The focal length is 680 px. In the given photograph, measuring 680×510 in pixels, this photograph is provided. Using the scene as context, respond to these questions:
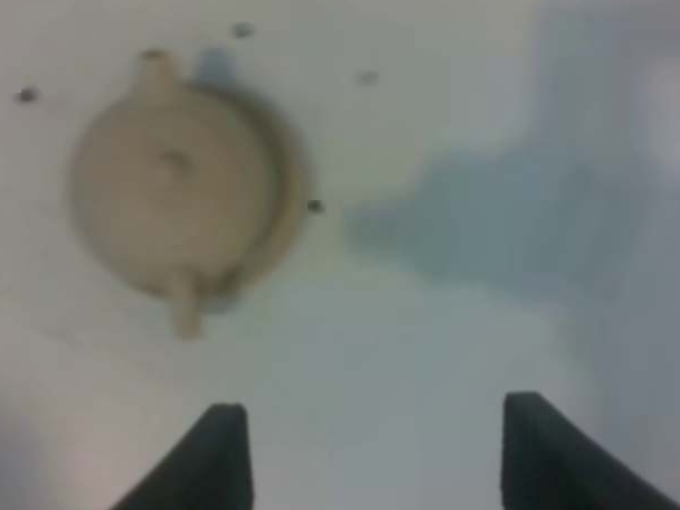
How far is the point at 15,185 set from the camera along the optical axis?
1.083 feet

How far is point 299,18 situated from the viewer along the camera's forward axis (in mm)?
349

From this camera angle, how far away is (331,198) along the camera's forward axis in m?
0.35

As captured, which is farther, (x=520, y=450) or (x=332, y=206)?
(x=332, y=206)

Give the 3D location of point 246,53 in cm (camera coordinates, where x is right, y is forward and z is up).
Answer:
(-4.7, 34.7, 10.2)

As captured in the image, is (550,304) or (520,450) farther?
(550,304)

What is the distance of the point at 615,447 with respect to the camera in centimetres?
36.3

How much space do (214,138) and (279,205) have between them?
5.5cm

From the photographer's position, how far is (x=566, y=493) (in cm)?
8.7

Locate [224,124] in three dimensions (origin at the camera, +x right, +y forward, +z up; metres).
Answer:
(-0.050, 0.293, 0.056)

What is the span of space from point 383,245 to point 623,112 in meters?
0.15

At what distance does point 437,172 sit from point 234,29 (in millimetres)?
127

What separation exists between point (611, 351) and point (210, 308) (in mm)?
211

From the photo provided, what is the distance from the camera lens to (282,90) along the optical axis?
13.65 inches

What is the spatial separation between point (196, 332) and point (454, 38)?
19.8cm

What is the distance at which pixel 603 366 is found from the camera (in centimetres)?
36.2

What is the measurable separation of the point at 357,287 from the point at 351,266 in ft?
0.04

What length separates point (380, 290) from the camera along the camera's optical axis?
1.148ft

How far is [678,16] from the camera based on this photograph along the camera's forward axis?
36.2cm

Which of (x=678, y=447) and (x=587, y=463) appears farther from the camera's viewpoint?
(x=678, y=447)

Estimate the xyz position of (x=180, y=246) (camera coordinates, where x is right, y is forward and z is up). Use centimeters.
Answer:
(-6.6, 28.3, 0.3)
